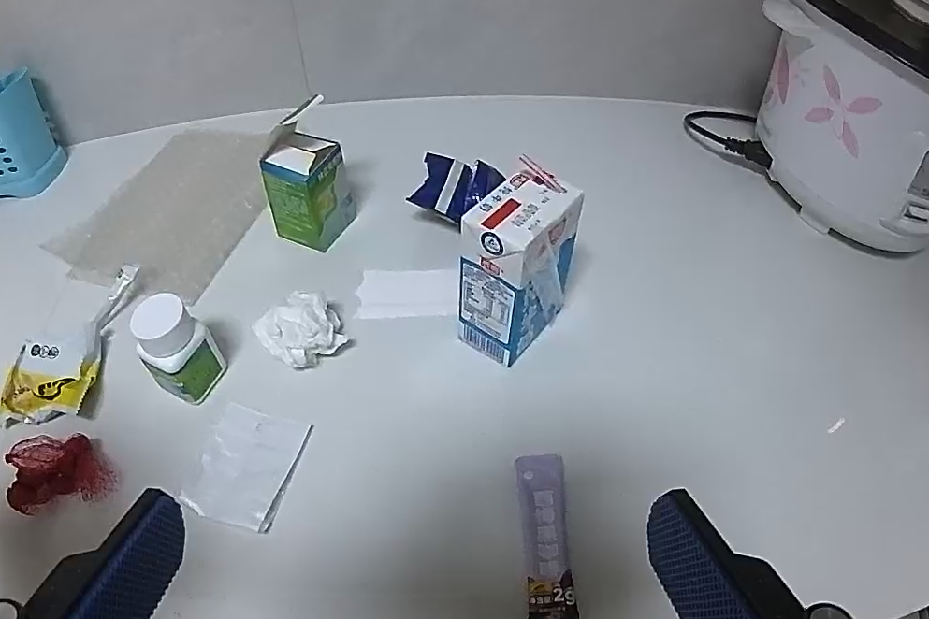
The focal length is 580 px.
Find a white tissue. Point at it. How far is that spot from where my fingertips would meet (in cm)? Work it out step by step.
Where the fingertips would meet: pixel (426, 496), depth ≈ 12.9 cm
White tissue: pixel (300, 330), depth ≈ 35.9 cm
Ahead = object depth - fingertip depth = 35.9 - 12.9 = 23.0 cm
Right of the fingertips ≈ -7.8 cm
Down from the fingertips ≈ -4.1 cm
Distance = sqrt(ahead^2 + right^2 + down^2) = sqrt(23.0^2 + (-7.8)^2 + (-4.1)^2) = 24.6 cm
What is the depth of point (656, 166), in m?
0.497
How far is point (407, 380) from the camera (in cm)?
36.9
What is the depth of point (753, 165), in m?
0.500
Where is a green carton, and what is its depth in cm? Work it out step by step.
Position in the image: (311, 199)
Opposite edges: (265, 187), (344, 167)
Apparent size = sqrt((344 - 265)^2 + (187 - 167)^2) = 81 px
Real size ≈ 6.1 cm
Distance from the camera = focal length * real size / apparent size = 580 * 6.1 / 81 = 43.7 cm
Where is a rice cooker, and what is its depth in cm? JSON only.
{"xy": [887, 93], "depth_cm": 30.3}
